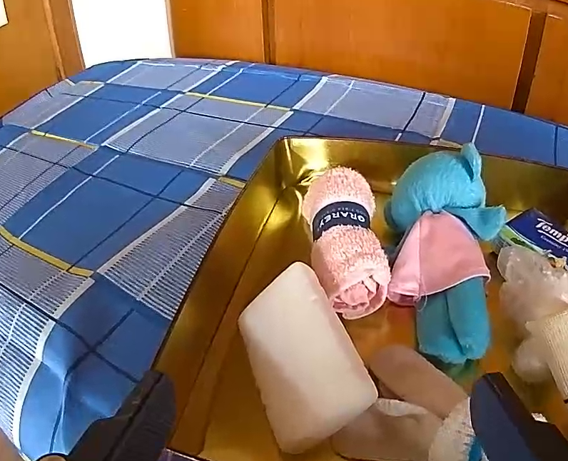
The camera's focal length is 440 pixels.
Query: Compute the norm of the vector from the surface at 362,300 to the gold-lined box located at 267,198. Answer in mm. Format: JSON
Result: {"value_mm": 131}
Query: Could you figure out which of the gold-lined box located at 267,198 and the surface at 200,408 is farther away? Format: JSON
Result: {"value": "gold-lined box located at 267,198"}
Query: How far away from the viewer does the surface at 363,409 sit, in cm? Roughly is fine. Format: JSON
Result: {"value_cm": 19}
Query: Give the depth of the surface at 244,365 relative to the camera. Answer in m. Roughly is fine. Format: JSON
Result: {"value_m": 0.25}
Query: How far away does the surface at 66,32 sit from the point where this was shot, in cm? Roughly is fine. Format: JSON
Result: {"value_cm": 154}
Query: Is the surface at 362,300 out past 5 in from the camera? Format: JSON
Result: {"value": true}
